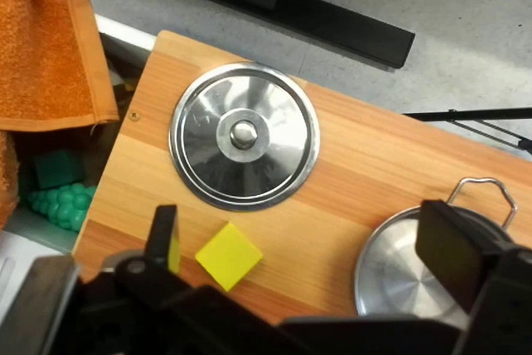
(1) Compute the depth of the steel lid in camera coordinates. I need it in m. Don't guess: give "None" if it isn't shown.
Solution: around 0.31 metres
(2) Could you tell me whether the yellow cube would fit into a gap 0.08 metres wide? Don't guess: give "None" if it isn't shown.
Solution: yes
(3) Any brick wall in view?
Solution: no
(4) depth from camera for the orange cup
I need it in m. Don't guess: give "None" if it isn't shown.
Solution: None
(5) At which pixel can you see a small steel pan, and how far away, in m? Don't guess: give "None" if it isn't shown.
Solution: 399,266, 0.31 metres
